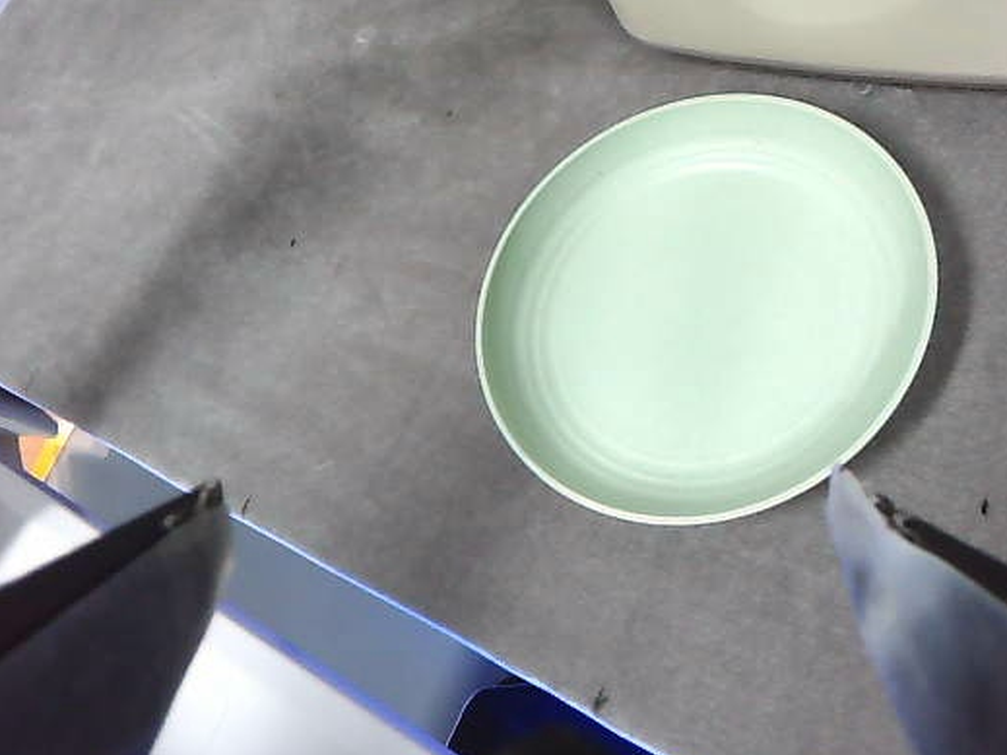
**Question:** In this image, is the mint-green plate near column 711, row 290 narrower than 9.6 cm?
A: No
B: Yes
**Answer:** A

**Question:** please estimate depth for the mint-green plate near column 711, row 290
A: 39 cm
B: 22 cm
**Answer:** A

